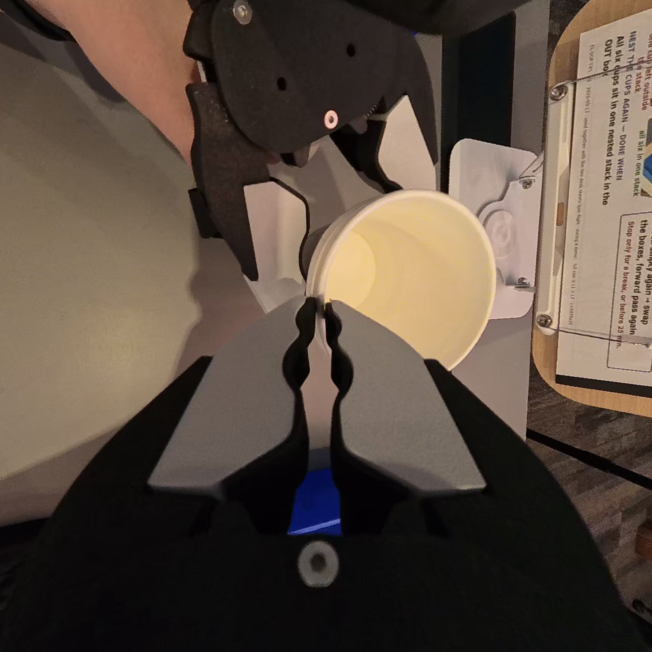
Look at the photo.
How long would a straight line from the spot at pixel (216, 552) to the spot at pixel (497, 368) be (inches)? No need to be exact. It's about 20 in.
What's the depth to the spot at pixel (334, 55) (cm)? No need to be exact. It's 12 cm away.
